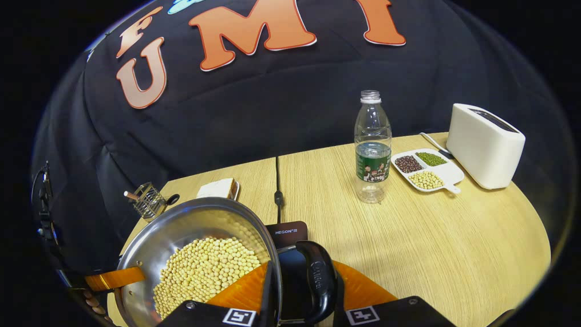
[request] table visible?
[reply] Yes.
